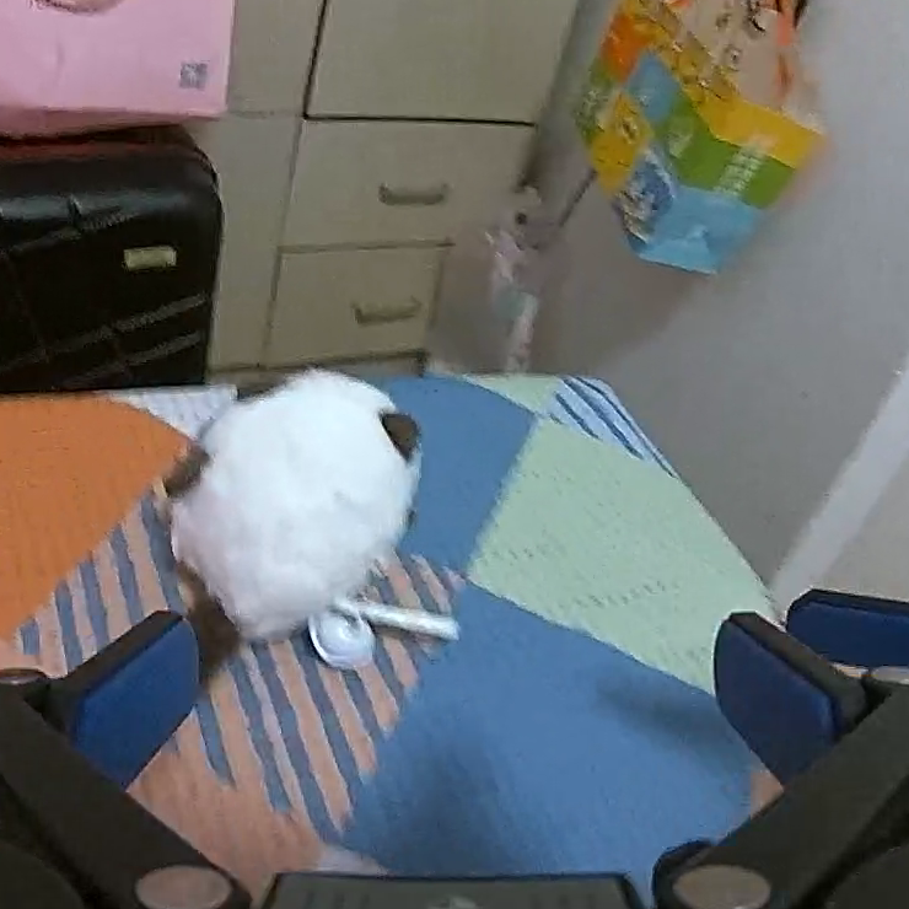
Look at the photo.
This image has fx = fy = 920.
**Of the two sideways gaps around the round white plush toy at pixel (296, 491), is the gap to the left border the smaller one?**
yes

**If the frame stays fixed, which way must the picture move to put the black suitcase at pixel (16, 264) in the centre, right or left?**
right

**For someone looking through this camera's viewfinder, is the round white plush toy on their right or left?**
left

